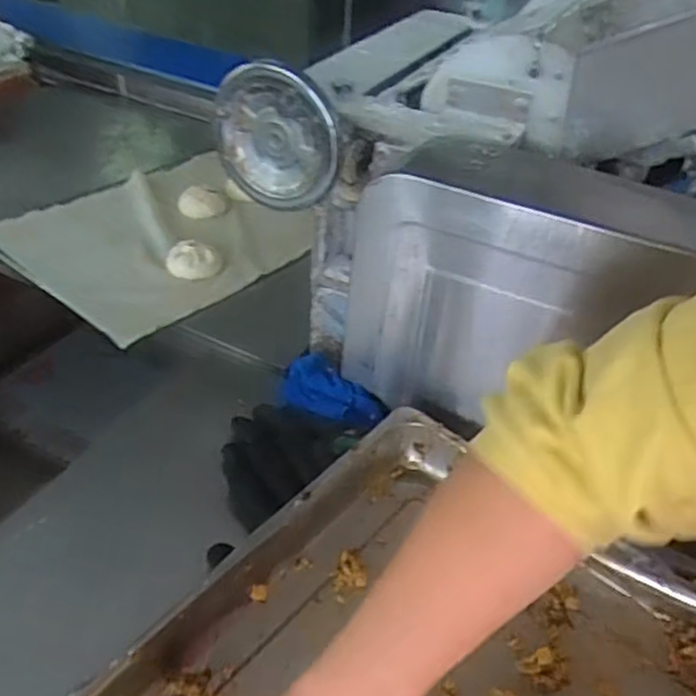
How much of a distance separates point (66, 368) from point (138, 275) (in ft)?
2.128

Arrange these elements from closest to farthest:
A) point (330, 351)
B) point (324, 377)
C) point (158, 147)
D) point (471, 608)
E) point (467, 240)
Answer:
1. point (471, 608)
2. point (467, 240)
3. point (324, 377)
4. point (330, 351)
5. point (158, 147)

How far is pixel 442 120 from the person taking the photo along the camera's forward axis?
676 mm

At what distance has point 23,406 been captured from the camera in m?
1.547

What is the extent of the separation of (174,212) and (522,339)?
0.732 metres

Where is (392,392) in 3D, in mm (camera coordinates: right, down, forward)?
(46, 46, 716)

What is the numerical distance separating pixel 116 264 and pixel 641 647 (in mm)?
859

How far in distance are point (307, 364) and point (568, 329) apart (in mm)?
289

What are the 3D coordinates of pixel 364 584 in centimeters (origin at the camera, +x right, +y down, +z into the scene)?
(1.3, 19.5, 56.5)

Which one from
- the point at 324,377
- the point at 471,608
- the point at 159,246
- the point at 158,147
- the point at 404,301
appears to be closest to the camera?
the point at 471,608

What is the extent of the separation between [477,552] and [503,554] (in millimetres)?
13

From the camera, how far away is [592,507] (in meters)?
0.324

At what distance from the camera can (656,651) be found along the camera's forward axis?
1.761ft

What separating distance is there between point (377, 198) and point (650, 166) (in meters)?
0.546

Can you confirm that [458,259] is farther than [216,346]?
No

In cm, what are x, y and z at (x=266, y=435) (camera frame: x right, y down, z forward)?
(-8.0, 8.6, 67.5)

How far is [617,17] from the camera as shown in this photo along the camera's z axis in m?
0.854

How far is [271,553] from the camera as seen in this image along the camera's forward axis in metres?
0.557

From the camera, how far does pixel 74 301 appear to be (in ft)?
3.028

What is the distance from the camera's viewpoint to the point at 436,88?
2.265 feet

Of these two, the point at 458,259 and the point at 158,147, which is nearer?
the point at 458,259

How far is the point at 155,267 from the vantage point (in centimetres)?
101.9

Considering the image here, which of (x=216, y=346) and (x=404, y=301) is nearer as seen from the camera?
(x=404, y=301)
